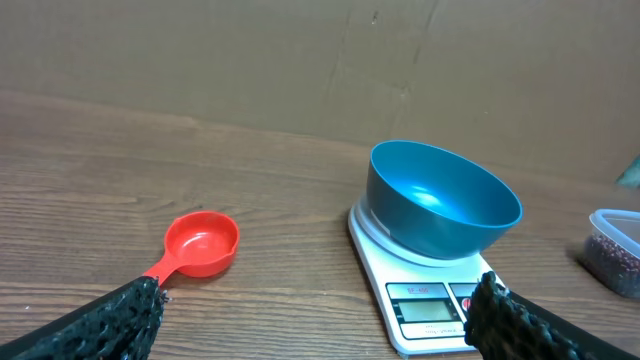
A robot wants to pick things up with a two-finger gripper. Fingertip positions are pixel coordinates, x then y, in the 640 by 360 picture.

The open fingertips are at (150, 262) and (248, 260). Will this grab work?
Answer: Yes

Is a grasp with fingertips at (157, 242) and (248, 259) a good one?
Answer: Yes

